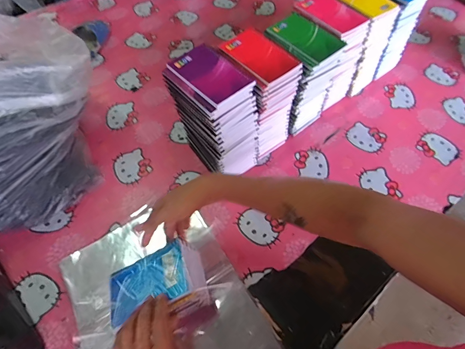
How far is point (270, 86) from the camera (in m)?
0.614
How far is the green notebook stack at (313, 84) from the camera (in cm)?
68.7
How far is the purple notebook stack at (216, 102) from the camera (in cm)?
61.8
